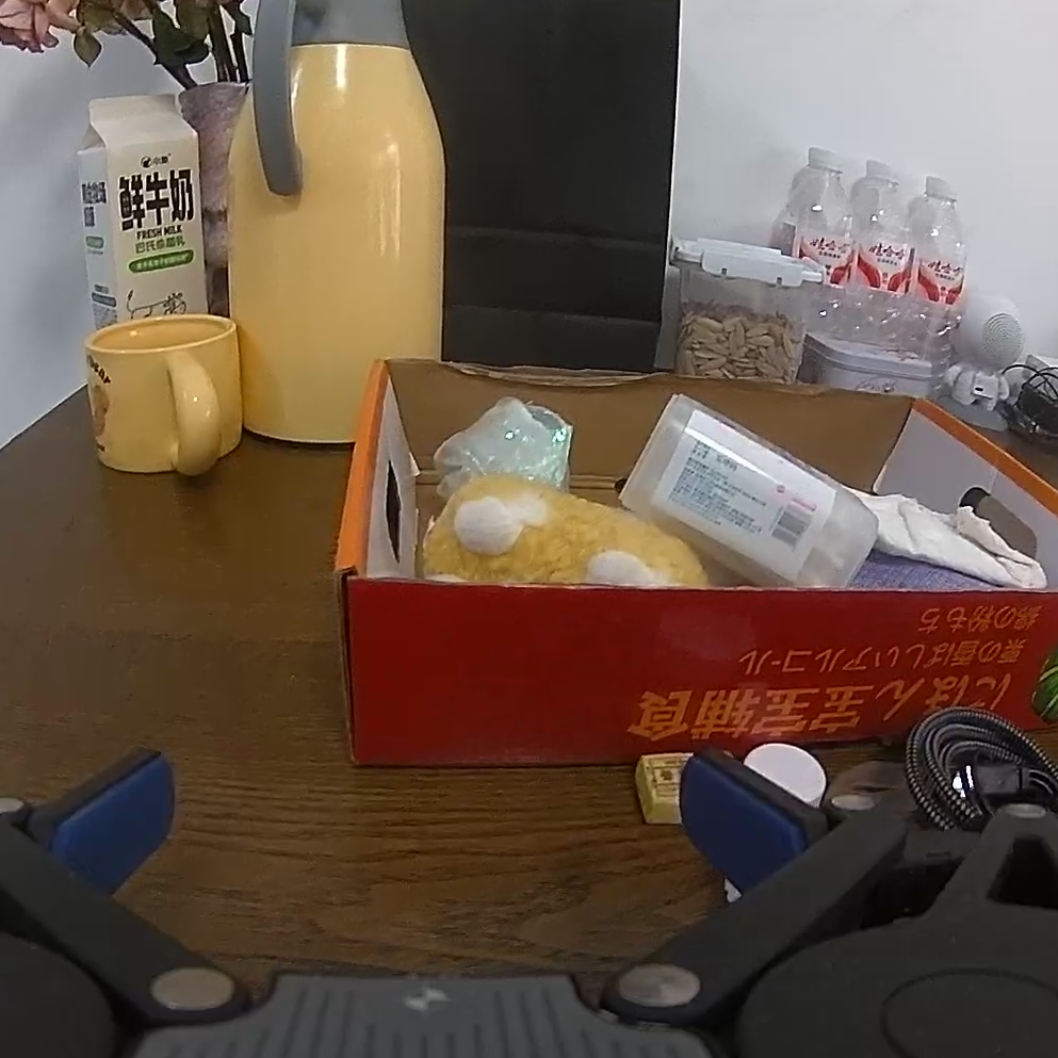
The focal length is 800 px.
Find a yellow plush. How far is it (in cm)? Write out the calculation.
Location: (507, 529)
Endpoints: (431, 527), (667, 533)
Size in the image = √((667 - 431)² + (533 - 527)²) = 236 px
Actual size ≈ 8.0 cm
Distance from the camera = focal length · actual size / size in the image = 800 · 8.0 / 236 = 27.1 cm
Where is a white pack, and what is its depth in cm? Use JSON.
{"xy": [141, 192], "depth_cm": 48.9}
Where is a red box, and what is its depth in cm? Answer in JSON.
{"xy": [454, 673], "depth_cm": 22.5}
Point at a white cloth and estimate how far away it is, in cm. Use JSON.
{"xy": [963, 543], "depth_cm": 28.2}
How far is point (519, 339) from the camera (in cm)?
58.9
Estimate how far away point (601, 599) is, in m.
0.212
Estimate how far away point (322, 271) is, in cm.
43.8
